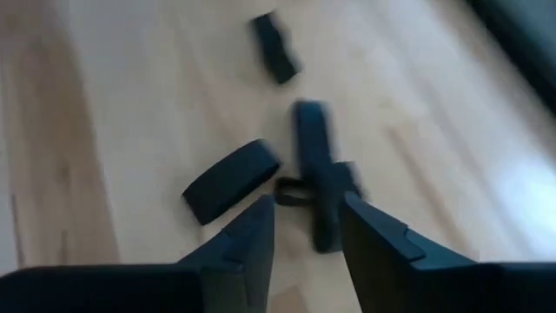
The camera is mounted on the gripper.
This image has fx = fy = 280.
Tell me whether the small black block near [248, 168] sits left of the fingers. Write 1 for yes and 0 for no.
1
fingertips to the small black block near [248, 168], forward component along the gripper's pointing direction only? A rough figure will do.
5 cm.
